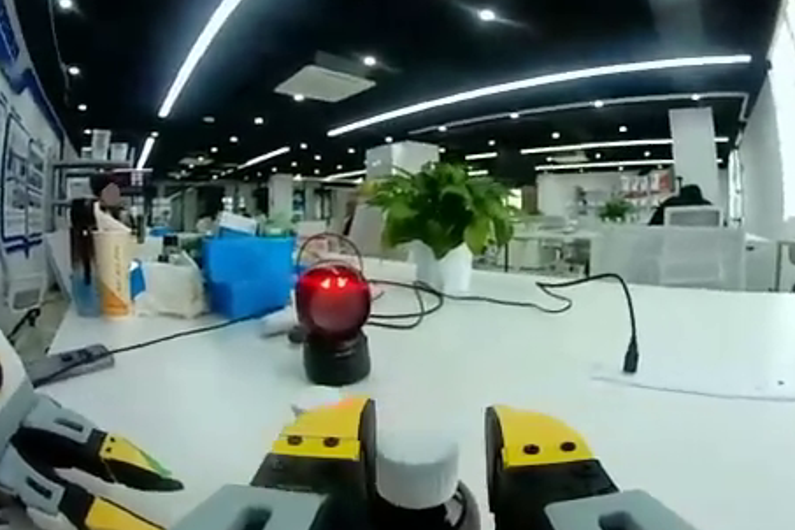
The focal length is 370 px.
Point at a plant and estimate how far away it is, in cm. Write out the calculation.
Pixel: (444, 207)
Edges: (386, 217), (506, 202)
Apparent size = sqrt((506 - 386)**2 + (217 - 202)**2) = 121 px
Actual size ~ 27.6 cm
Depth = focal length * actual size / apparent size = 370 * 27.6 / 121 = 84.4 cm
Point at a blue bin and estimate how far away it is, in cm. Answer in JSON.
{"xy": [248, 269], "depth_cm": 58.8}
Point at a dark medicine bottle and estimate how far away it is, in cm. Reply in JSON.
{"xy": [423, 513], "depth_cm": 9.5}
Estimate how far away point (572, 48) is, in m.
3.382
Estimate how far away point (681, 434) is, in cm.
23.9
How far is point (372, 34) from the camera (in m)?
3.290
